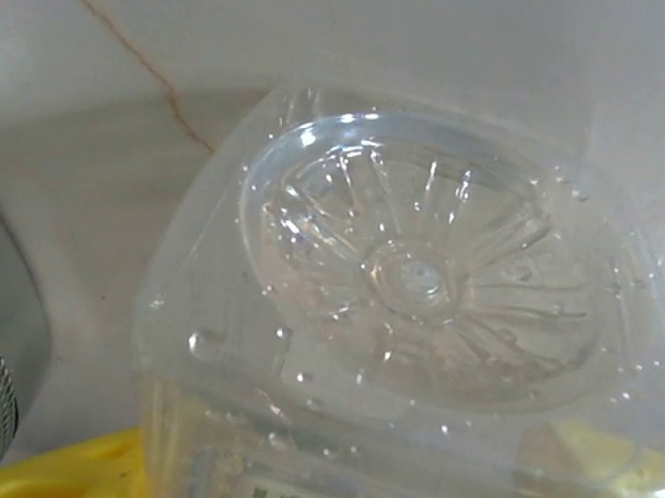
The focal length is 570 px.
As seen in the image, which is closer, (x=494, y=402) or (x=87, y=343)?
(x=494, y=402)

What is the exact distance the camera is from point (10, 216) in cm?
12.0

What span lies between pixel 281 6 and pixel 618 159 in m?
0.054

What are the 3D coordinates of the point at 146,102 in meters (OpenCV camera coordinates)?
(-0.031, -0.024, 0.094)

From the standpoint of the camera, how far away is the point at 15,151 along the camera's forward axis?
0.107 meters

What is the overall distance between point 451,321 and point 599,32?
55 mm

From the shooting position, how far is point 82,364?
156mm

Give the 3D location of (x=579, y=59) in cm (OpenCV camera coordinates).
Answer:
(3.3, -2.6, 7.6)

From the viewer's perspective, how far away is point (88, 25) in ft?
0.283

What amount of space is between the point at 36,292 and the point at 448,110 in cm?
10.8

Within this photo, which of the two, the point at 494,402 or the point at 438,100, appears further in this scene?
the point at 494,402

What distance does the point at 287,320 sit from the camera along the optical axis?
0.109 m

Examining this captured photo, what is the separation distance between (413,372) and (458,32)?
62mm

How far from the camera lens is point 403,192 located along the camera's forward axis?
9.5 cm

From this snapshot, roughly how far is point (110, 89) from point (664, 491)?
10.0cm

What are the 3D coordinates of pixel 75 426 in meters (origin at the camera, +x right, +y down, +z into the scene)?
(-0.083, 0.058, 0.184)

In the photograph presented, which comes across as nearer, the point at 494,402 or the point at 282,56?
the point at 282,56

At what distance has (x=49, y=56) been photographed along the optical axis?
92 millimetres

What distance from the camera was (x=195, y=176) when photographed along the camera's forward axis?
4.04 inches

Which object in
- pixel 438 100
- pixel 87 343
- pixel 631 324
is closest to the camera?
pixel 438 100

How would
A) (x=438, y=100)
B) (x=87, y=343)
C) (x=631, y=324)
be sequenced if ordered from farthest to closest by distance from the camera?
(x=87, y=343), (x=631, y=324), (x=438, y=100)

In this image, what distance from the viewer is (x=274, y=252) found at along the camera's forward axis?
0.105 metres

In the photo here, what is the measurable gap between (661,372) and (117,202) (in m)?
0.112
